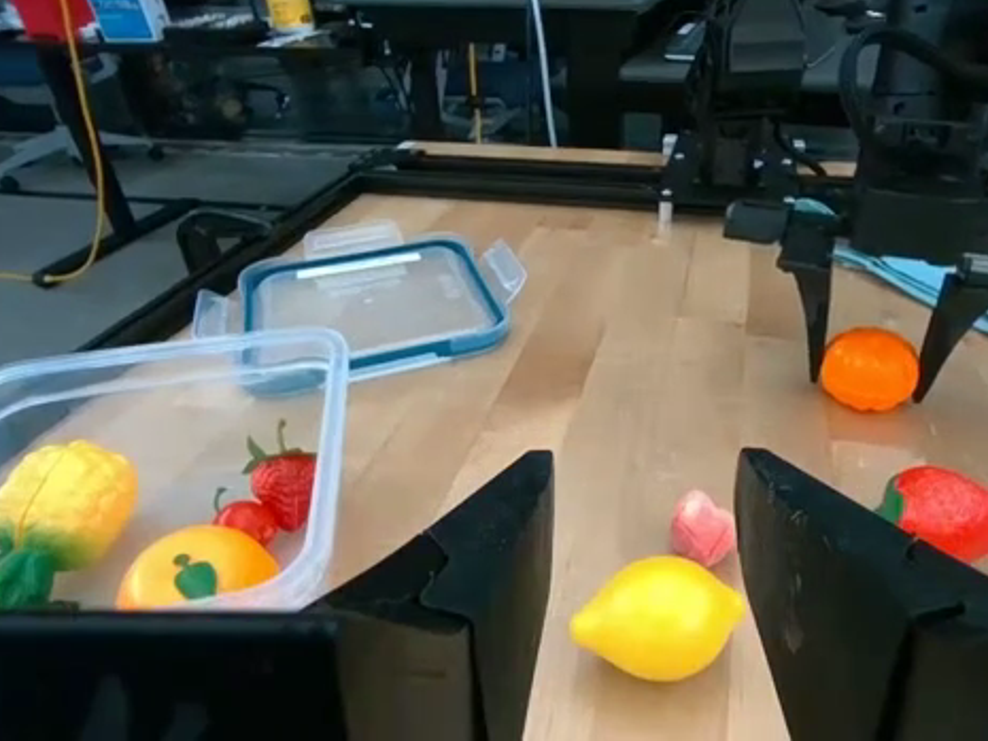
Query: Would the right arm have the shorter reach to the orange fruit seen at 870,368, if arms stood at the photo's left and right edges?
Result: yes
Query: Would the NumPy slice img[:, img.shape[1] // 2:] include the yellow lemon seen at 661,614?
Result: yes
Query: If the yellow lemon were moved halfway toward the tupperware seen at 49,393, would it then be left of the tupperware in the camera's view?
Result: no
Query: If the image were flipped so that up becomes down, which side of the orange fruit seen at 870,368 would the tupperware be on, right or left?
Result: left
